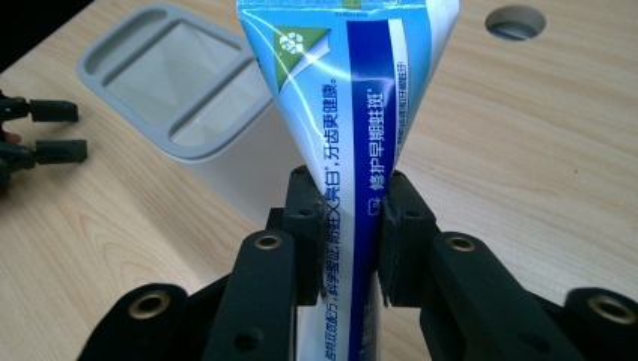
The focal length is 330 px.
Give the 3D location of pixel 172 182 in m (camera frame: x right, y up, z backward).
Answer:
(-0.132, -0.002, -0.296)

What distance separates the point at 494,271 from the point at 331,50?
0.056 meters

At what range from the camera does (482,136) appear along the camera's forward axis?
0.821ft

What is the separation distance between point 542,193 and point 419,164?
8.4 cm

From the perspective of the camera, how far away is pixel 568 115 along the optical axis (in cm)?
24.4

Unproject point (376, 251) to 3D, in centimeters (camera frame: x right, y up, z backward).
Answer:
(1.6, -1.9, -8.8)

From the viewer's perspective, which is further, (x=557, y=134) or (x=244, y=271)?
(x=557, y=134)

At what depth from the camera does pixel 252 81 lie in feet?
0.585

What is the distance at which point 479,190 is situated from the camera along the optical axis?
0.760 feet

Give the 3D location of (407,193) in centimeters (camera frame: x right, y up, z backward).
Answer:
(2.3, -0.3, -8.4)

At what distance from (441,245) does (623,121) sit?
258mm

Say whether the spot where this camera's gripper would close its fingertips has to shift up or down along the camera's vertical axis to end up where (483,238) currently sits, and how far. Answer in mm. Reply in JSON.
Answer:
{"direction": "down", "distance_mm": 32}

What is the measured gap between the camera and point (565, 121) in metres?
0.242

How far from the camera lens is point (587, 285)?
196mm

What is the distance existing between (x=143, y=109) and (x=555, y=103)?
29.1cm

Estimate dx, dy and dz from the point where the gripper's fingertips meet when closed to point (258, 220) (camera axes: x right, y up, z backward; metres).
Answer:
(-0.051, -0.022, -0.118)

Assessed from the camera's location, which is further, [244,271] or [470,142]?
[470,142]

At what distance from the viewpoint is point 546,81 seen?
0.261m

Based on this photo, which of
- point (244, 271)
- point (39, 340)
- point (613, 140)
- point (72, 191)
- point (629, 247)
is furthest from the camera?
point (72, 191)

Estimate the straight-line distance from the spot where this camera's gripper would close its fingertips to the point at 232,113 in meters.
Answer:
0.089

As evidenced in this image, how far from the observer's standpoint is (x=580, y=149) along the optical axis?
9.04 inches

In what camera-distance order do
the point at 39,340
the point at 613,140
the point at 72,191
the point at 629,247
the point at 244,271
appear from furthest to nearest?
the point at 72,191, the point at 39,340, the point at 613,140, the point at 629,247, the point at 244,271

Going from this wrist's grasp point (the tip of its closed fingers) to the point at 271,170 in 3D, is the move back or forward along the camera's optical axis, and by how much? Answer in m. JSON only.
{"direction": "forward", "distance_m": 0.077}

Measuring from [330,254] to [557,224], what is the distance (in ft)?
0.644

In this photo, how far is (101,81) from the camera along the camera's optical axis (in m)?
0.198

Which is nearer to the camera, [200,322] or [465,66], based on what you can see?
[200,322]

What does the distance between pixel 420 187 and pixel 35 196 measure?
14.33 inches
